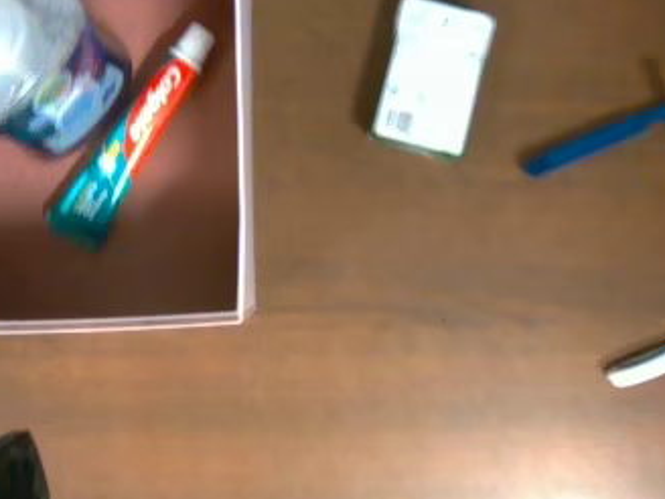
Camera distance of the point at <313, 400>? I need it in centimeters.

approximately 40.3 centimetres

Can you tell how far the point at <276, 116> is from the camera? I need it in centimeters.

approximately 40.6 centimetres

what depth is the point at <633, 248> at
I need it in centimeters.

approximately 41.5 centimetres

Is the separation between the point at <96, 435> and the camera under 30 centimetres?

no

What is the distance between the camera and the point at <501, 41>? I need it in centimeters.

approximately 41.4 centimetres

